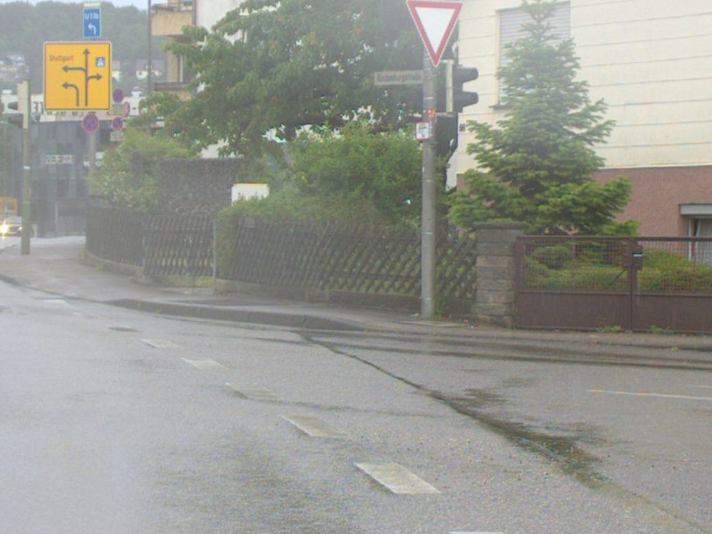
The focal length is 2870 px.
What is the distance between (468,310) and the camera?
3186 centimetres

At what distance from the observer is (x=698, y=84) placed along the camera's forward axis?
34.8 metres

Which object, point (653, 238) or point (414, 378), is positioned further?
point (653, 238)

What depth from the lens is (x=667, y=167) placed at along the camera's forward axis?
116ft

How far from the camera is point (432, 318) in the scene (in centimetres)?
3129

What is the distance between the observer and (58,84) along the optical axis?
62.3 m

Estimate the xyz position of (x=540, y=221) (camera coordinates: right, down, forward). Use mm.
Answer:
(2034, -504, 31652)

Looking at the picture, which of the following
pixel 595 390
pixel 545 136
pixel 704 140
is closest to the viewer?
pixel 595 390

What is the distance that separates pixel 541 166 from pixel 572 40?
5.40 m

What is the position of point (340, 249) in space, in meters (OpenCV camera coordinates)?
(-0.19, -0.21, 33.87)

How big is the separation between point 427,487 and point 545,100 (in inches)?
714

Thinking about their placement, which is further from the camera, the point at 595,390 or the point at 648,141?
the point at 648,141

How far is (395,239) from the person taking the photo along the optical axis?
3292 centimetres

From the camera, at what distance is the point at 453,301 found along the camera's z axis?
3170 centimetres

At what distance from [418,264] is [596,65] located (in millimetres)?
3005

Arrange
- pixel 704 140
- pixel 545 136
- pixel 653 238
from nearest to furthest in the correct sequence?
pixel 653 238
pixel 545 136
pixel 704 140

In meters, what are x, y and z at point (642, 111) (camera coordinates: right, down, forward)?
(3.56, -1.92, 35.82)

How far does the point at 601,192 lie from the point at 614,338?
11.7 feet

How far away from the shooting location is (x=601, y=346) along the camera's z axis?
2755 cm

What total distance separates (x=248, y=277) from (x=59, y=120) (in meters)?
26.8

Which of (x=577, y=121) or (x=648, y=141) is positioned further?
(x=648, y=141)

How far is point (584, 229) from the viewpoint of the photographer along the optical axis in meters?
32.5

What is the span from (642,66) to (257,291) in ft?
18.2
